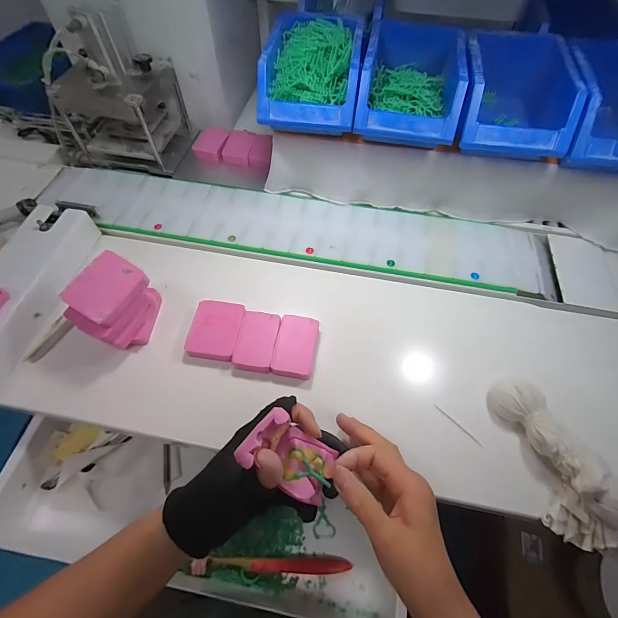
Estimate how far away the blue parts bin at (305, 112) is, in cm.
45.3
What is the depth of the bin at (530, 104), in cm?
43.8
